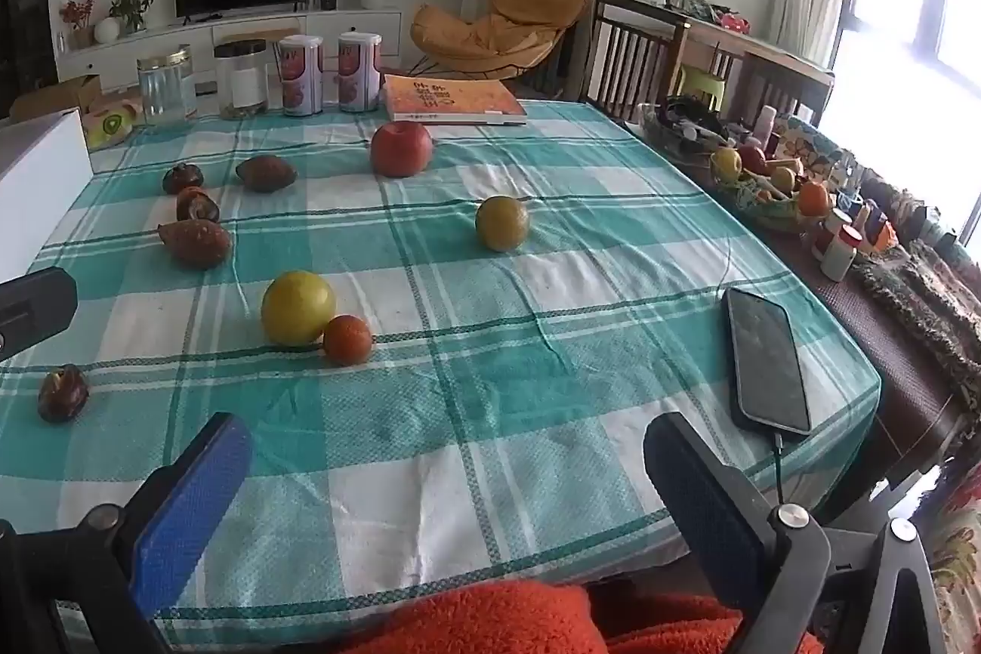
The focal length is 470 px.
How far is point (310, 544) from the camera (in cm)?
20.3
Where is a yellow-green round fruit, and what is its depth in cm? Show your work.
Location: (297, 305)
Edge pixels: (298, 270), (298, 345)
Apparent size = 345 - 270 = 75 px
Actual size ≈ 4.9 cm
Depth = focal length * actual size / apparent size = 470 * 4.9 / 75 = 30.7 cm
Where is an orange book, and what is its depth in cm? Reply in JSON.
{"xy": [414, 97], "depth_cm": 66.7}
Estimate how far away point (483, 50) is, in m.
1.836
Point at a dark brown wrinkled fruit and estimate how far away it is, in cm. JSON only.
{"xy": [201, 244], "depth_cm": 33.9}
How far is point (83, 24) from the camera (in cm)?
201.6
